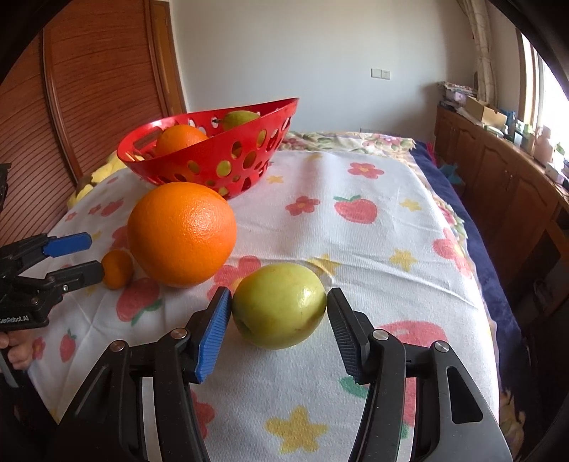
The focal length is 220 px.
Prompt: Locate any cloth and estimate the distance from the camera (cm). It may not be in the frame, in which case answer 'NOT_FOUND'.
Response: (373, 256), 17.3 cm

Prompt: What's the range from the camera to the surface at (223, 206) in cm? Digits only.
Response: 15.0

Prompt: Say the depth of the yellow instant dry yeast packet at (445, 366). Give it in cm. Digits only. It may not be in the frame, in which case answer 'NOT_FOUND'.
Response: NOT_FOUND

